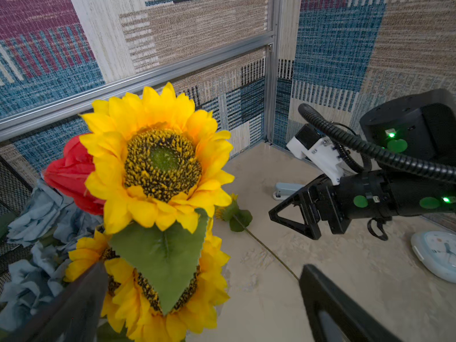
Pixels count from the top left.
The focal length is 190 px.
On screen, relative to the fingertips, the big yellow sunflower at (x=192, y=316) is lower.
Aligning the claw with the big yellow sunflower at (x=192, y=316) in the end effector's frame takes 1.3 centimeters to the left and 7.0 centimeters down.
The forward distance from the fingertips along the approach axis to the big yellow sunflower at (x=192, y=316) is 1.7 centimeters.
